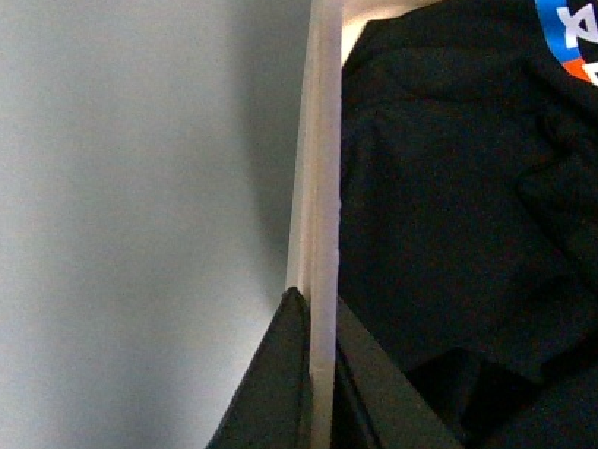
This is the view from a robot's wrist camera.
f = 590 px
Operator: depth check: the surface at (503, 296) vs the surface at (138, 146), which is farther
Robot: surface at (138, 146)
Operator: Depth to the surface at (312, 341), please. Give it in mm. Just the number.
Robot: 83
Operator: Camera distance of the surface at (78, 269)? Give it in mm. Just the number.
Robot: 368
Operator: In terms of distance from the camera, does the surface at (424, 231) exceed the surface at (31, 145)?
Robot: no
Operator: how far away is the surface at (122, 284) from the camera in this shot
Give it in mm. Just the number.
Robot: 369
